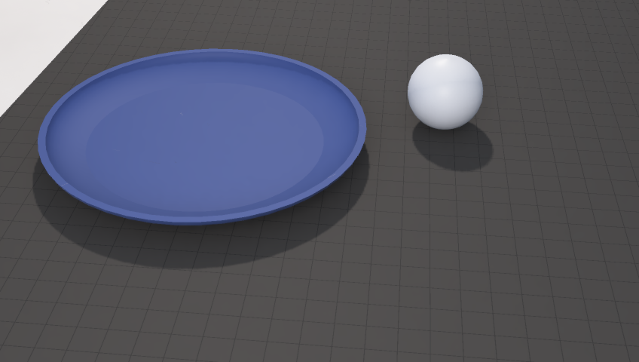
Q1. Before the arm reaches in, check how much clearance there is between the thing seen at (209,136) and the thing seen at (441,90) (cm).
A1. Approx. 2.5 centimeters.

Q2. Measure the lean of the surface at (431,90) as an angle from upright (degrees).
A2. Approx. 27°.

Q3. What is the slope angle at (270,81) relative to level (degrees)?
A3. Approx. 21°.

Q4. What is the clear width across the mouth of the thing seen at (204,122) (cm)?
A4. Approx. 15.9 centimeters.

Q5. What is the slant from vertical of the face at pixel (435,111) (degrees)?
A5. Approx. 2°.

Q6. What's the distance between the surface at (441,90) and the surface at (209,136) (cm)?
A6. Approx. 12.3 centimeters.

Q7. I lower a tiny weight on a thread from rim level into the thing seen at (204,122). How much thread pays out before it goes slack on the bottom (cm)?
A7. Approx. 1.1 centimeters.

